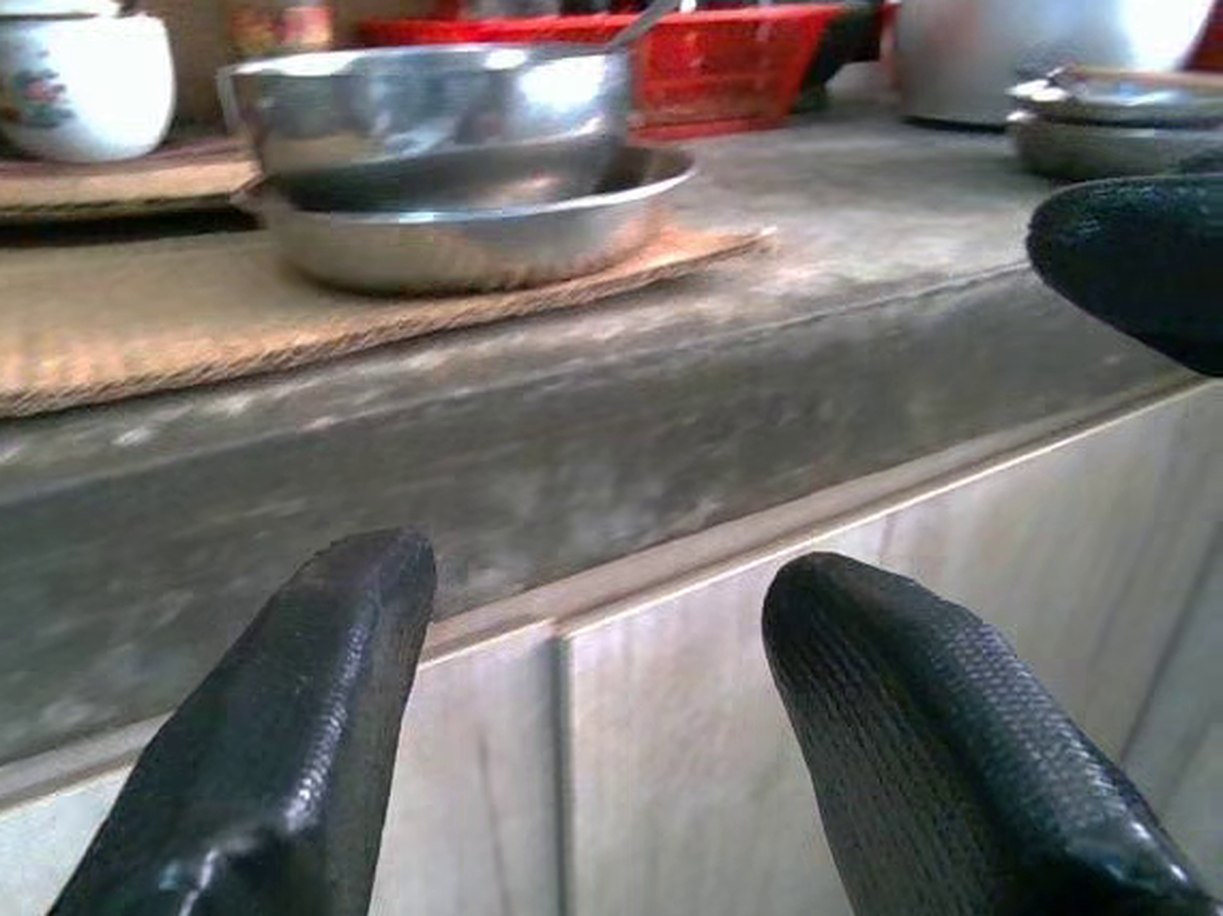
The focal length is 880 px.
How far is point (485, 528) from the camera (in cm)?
26.3
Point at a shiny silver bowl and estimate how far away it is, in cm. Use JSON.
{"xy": [391, 127], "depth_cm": 26.5}
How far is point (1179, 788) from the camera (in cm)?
65.6
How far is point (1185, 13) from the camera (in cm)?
58.9
